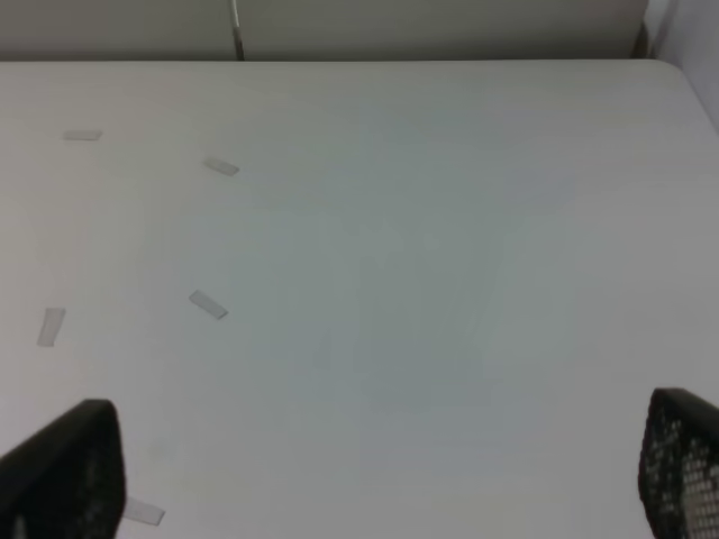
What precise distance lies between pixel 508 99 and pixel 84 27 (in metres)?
0.413

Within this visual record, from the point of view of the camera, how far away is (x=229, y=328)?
18.47 inches

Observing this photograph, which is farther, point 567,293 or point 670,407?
point 567,293

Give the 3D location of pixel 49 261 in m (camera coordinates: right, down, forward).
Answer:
(-0.229, -0.007, 0.507)

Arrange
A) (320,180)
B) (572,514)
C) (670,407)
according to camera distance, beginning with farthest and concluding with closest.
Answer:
(320,180)
(572,514)
(670,407)

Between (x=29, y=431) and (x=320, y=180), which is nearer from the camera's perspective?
(x=29, y=431)

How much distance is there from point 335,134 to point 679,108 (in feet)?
1.046

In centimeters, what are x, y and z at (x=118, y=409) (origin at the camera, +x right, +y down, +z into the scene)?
(-15.1, 8.6, 42.8)

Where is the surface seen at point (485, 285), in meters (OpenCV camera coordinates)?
(0.090, 0.011, 0.497)

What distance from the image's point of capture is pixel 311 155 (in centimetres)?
59.0

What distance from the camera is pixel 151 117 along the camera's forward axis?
620 millimetres

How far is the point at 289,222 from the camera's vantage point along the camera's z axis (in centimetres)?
53.6

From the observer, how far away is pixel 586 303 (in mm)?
487

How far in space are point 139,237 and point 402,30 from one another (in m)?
0.339

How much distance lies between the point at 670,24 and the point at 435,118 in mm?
273

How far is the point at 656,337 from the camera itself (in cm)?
46.8

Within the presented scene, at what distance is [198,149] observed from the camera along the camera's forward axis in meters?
0.592

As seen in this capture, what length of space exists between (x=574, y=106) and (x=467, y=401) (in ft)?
1.113

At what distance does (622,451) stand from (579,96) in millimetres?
364

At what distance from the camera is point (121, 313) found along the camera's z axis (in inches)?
18.77

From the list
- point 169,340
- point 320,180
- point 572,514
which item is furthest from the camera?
point 320,180

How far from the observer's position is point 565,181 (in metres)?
0.571
